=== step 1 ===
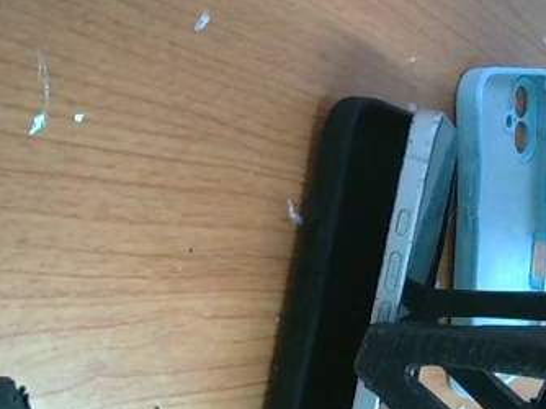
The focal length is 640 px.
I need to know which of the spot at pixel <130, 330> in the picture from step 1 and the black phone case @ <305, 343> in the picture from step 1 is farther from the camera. The black phone case @ <305, 343> in the picture from step 1
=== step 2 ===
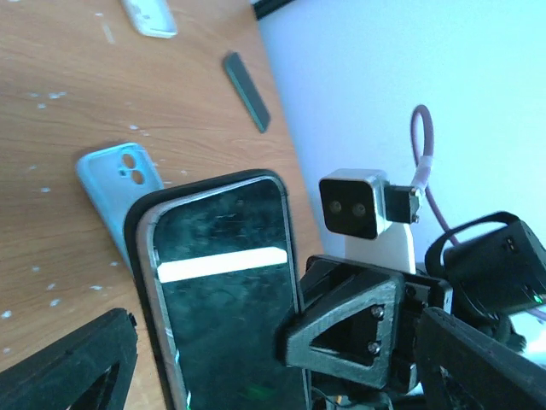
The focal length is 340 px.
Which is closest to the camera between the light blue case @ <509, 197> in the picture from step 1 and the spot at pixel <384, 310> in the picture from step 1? The spot at pixel <384, 310> in the picture from step 1
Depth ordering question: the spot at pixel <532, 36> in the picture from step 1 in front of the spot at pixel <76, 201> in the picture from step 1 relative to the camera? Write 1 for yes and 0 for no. 0
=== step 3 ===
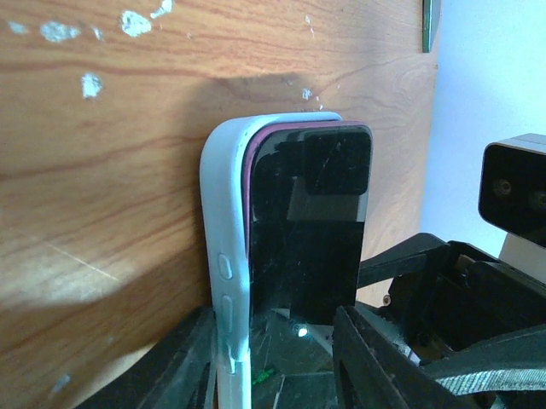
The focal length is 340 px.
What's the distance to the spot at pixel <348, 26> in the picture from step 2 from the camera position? About 756 millimeters
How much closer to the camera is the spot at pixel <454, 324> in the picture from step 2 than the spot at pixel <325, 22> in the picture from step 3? 63 millimeters
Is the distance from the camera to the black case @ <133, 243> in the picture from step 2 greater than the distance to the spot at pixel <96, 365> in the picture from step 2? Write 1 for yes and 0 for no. 1
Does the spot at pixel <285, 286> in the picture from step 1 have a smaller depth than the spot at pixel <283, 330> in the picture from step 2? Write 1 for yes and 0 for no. 0
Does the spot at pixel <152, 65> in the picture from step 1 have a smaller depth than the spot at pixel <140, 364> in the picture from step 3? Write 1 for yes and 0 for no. 0
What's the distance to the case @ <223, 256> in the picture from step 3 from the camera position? About 84 millimeters
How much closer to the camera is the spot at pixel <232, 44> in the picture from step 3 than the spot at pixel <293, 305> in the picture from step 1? 120 millimeters
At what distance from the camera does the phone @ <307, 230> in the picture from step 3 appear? About 94 millimeters
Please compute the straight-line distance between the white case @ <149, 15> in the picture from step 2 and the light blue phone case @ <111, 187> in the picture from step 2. About 251 millimeters
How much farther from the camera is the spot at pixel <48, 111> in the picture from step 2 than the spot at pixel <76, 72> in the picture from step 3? 212 millimeters
